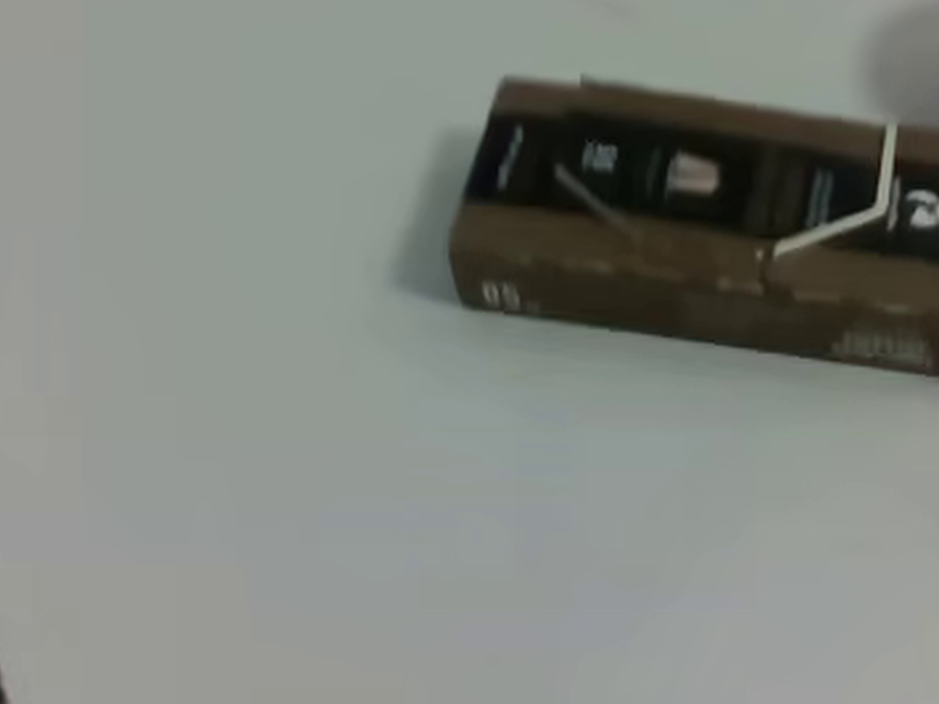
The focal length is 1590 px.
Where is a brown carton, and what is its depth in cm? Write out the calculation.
Pixel: (716, 251)
Endpoints: (699, 342), (735, 102)
Size in the image = √((735 - 699)² + (342 - 102)²) = 243 px
Real size ≈ 7.7 cm
Distance = focal length × real size / size in the image = 1590 × 7.7 / 243 = 50.4 cm
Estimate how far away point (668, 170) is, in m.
0.49
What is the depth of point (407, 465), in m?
0.47
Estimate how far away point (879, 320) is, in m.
0.47
